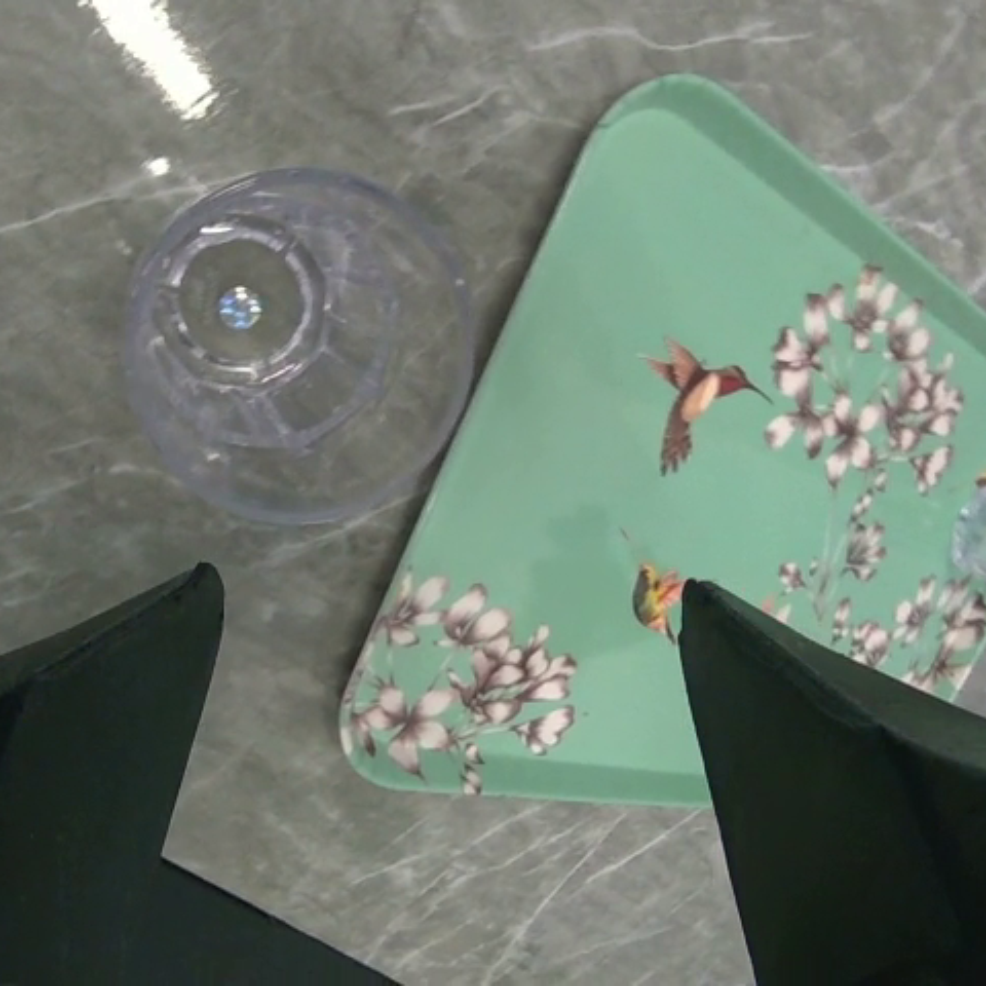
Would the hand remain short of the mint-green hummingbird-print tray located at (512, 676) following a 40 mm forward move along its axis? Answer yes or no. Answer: yes
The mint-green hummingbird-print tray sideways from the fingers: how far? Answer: 20 mm right
